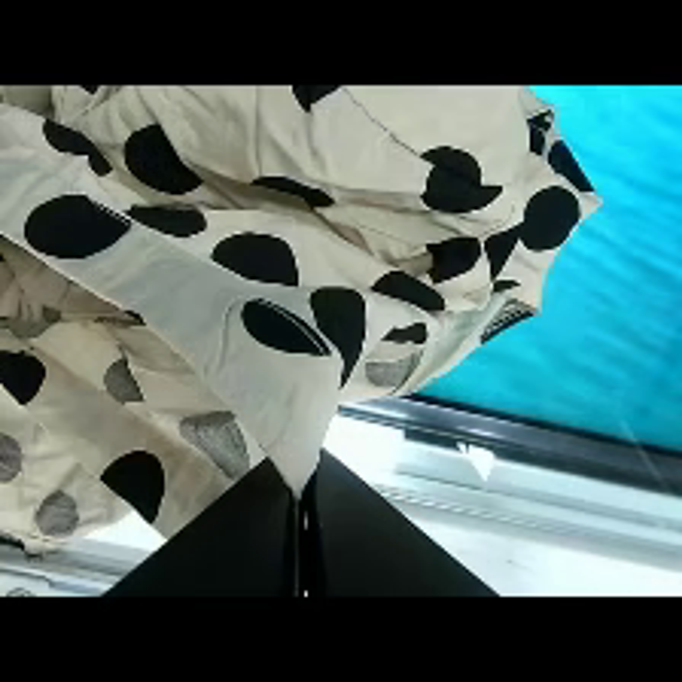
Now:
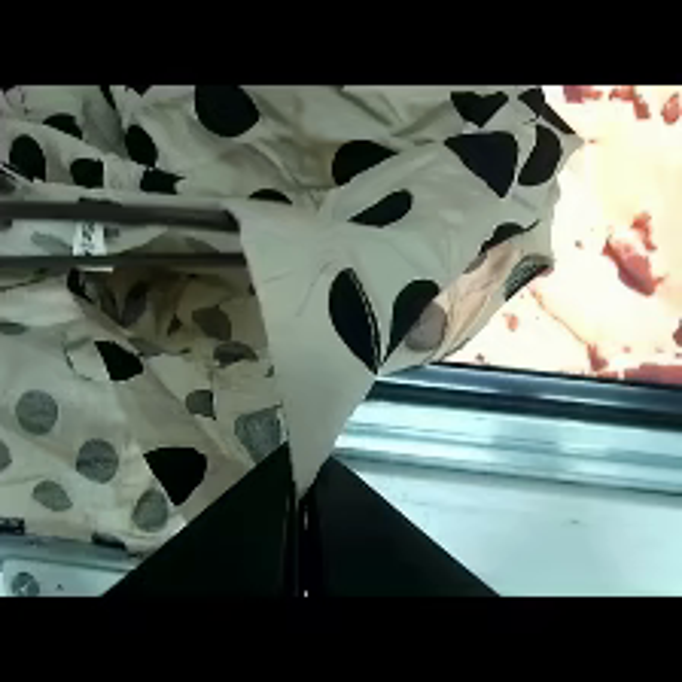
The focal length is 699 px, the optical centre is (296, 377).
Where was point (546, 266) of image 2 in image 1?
[531, 314]
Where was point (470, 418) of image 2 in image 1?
[419, 452]
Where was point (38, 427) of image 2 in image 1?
out of view
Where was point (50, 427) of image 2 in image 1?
out of view
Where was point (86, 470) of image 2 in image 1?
out of view
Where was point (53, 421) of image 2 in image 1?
out of view
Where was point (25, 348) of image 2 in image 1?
out of view
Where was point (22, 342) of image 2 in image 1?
out of view
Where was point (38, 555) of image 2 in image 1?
out of view
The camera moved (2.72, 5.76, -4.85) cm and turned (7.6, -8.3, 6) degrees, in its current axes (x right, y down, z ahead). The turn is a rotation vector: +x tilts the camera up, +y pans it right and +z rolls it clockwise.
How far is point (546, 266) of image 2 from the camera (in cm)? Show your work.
Match in image 1: (531, 314)
Lens distortion: small
With the camera's turn undone = (531, 314) rotated by (-7.6, 8.3, -6) degrees = (645, 375)
Parallax in y = 375 - 266 = 109 px
Pixels from centre = 375 - 377 = -2 px
Depth = (focal length · move down - pixels from centre · move ahead) / parallax = (699 · 5.76 - (-2) · (-4.85)) / 109 = (4026.24 - 9.7) / 109 = 4016.54 / 109 = 36.8 cm
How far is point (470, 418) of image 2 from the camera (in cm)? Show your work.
Match in image 1: (419, 452)
Lens distortion: small
With the camera's turn undone = (419, 452) rotated by (-7.6, 8.3, -6) degrees = (544, 533)
Parallax in y = 533 - 418 = 115 px
Pixels from centre = 533 - 377 = 156 px
Depth = (focal length · move down - pixels from centre · move ahead) / parallax = (699 · 5.76 - 156 · (-4.85)) / 115 = (4026.24 - (-756.6)) / 115 = 4782.84 / 115 = 41.6 cm
